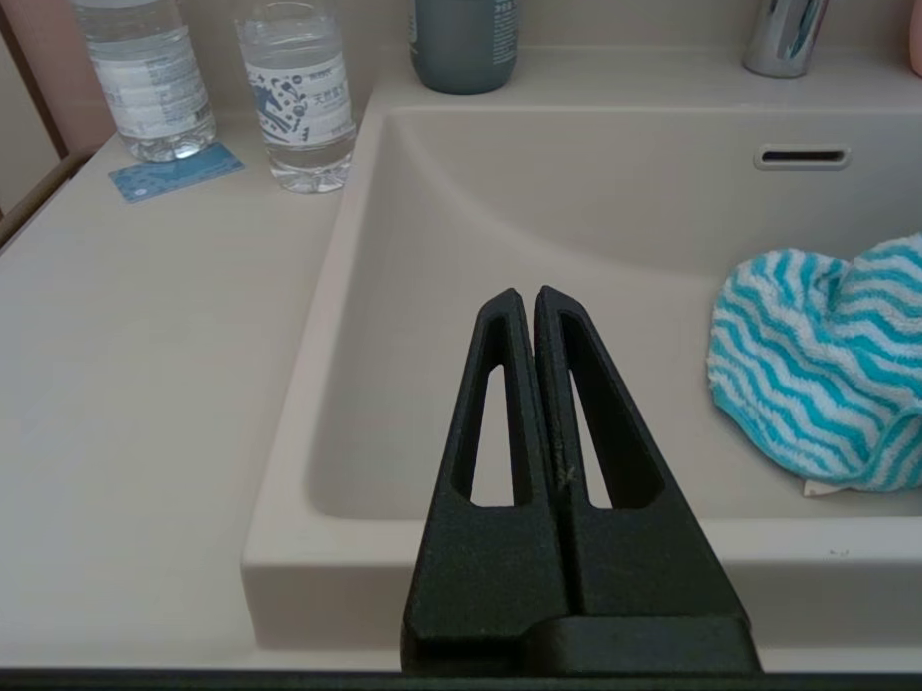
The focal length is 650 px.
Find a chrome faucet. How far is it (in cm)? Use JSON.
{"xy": [801, 14], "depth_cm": 47.4}
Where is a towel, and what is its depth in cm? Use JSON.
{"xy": [867, 412], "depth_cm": 38.2}
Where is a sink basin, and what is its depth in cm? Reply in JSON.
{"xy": [583, 187], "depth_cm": 49.2}
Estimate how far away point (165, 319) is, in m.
0.39
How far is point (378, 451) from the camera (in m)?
0.30
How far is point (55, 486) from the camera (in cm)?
30.6
